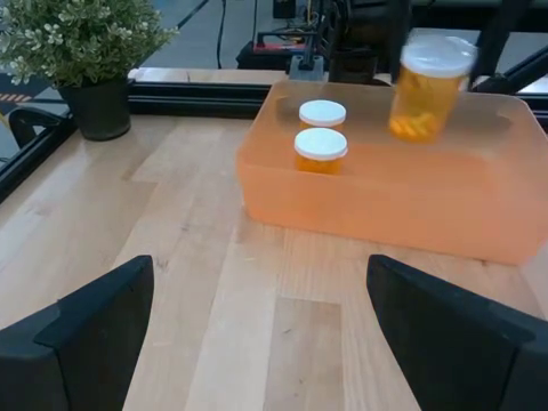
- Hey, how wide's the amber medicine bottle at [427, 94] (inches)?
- Approx. 1.7 inches
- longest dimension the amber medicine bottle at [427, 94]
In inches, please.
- Approx. 3.0 inches
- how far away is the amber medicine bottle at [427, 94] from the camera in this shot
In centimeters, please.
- Approx. 25.9 centimeters
